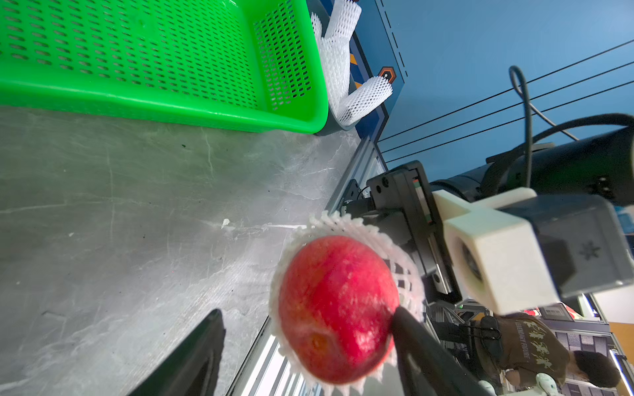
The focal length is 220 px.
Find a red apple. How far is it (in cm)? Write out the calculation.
Location: (337, 290)
Endpoints: (279, 302), (391, 316)
Size in the image = √((391 - 279)² + (316 - 302)²) = 113 px
True size ≈ 4.8 cm
Distance from the camera = focal length · true size / size in the image = 220 · 4.8 / 113 = 9.3 cm
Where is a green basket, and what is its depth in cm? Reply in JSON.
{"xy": [216, 63], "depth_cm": 29.7}
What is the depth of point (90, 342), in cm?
16.4
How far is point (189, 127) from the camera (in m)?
0.254
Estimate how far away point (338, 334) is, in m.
0.084
